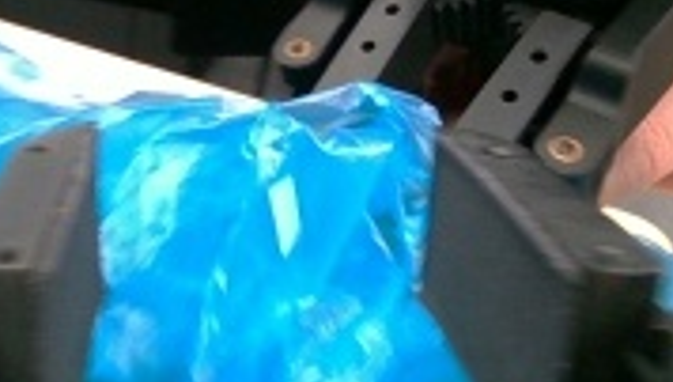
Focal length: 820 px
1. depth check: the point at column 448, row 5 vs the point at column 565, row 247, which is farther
the point at column 448, row 5
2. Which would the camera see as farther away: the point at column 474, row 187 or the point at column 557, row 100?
the point at column 557, row 100
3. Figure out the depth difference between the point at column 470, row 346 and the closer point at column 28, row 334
2.5 cm
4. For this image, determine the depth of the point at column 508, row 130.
14.3 cm
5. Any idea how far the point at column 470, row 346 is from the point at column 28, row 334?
4.8 cm
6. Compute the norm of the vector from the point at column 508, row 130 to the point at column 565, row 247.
6.8 cm
